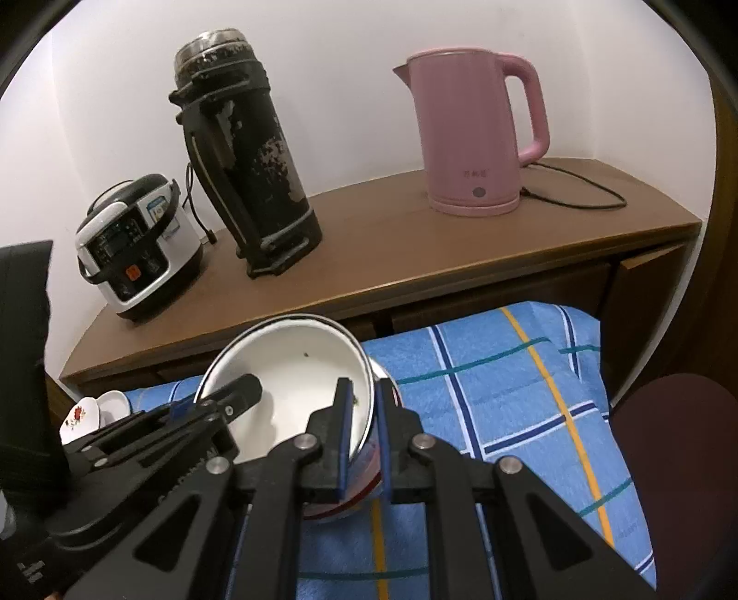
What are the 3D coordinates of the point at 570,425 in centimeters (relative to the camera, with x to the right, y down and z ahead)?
(16.2, 8.4, 16.2)

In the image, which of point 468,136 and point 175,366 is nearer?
point 468,136

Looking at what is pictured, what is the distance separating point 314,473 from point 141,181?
462 mm

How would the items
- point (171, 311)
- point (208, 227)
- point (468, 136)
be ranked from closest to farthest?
1. point (468, 136)
2. point (171, 311)
3. point (208, 227)

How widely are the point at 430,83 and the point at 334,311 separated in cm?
30.1

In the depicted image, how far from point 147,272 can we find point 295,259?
0.235 m

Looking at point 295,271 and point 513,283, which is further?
point 295,271

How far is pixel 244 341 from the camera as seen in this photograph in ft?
0.522

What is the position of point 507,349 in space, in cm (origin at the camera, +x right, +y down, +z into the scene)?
(13.4, 3.0, 23.2)

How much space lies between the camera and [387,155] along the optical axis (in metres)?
0.544

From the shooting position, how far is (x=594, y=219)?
10.86 inches

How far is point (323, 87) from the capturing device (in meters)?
0.434

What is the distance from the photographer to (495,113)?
0.253 metres

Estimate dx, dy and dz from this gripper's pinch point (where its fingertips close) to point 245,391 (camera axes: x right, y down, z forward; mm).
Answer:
(-66, 6, 18)

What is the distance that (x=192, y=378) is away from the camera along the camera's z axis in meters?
0.313

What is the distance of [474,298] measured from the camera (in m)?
0.292

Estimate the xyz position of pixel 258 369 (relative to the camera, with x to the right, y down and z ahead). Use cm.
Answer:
(-6.5, 3.4, 17.1)

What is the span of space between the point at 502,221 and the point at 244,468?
366mm

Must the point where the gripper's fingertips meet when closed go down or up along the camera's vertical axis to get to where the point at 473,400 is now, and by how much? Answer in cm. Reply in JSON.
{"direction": "down", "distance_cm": 3.1}

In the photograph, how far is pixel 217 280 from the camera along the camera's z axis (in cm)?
39.0

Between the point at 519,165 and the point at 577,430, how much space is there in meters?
0.337

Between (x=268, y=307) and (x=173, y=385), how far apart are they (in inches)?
7.02

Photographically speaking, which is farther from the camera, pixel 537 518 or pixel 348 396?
pixel 348 396

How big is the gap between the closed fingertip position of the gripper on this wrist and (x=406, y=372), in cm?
12.5

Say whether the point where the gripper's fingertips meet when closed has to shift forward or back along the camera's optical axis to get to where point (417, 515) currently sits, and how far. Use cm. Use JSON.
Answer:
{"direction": "forward", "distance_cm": 2.7}

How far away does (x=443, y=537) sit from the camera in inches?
1.73

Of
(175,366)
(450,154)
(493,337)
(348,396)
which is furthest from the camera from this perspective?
(175,366)
